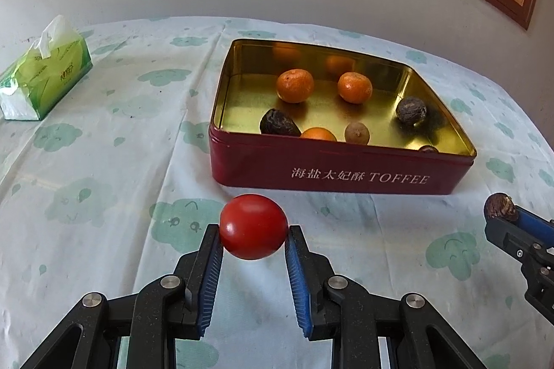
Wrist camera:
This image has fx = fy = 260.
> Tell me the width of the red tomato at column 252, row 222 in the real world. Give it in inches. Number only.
1
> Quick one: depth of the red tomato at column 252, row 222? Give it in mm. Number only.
107
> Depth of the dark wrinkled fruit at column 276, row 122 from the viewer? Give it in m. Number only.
0.21
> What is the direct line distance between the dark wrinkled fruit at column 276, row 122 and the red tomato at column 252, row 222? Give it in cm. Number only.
12
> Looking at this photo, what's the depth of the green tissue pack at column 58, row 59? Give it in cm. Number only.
26
